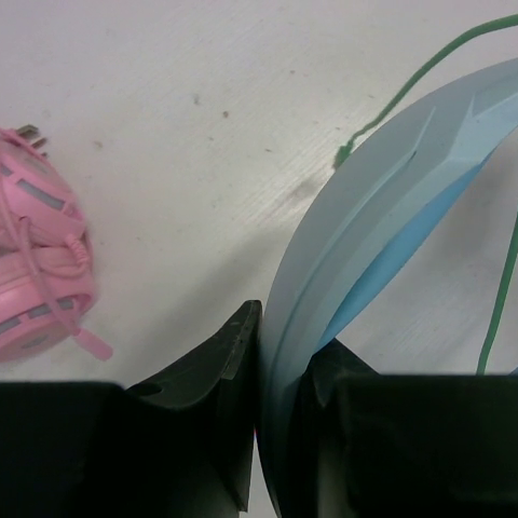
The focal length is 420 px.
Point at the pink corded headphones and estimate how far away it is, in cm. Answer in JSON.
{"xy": [27, 297], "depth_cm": 25.1}
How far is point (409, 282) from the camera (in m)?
0.38
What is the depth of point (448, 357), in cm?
39.0
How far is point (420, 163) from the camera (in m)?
0.08
